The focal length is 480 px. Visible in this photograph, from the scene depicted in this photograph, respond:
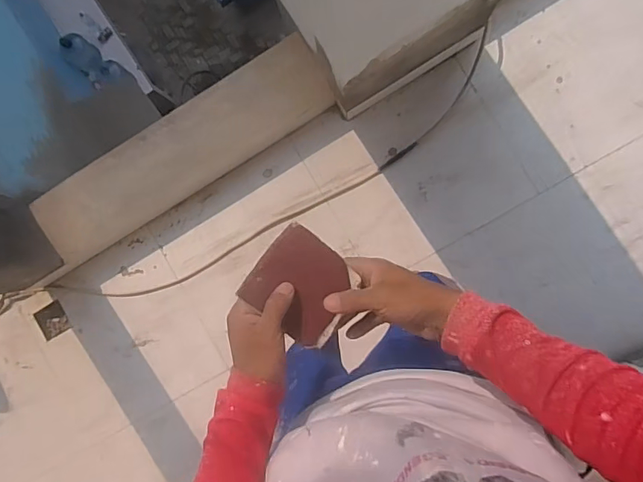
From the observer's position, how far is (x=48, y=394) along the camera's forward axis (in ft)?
4.796

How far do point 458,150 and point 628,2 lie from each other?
55.8 cm

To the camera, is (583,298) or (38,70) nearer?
(583,298)

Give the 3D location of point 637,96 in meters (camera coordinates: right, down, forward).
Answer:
(0.805, -0.370, 1.277)

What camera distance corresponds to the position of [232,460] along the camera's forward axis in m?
0.442

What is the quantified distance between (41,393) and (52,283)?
0.361 m

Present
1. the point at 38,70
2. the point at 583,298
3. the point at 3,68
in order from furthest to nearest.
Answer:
the point at 38,70 → the point at 3,68 → the point at 583,298

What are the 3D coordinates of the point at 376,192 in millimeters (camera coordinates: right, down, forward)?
(151, -135, 1342)

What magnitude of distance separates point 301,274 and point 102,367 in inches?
46.99

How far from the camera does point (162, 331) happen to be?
142.0cm

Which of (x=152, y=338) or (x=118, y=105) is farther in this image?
(x=118, y=105)

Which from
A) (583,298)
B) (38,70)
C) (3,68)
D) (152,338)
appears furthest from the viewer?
(38,70)

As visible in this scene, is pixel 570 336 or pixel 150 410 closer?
pixel 570 336

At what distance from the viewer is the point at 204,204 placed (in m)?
1.399

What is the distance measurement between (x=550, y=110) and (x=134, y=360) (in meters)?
1.375

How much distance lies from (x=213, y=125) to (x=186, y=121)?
73mm

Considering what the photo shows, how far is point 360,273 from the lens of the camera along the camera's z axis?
517 mm

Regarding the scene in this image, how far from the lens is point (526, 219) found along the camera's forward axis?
1.304 m

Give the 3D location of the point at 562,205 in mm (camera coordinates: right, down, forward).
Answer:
(623, -93, 1286)

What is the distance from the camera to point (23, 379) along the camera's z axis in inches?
57.62

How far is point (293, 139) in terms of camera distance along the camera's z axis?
1.340 m

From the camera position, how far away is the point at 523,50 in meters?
1.310

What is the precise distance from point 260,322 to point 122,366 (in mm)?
1139
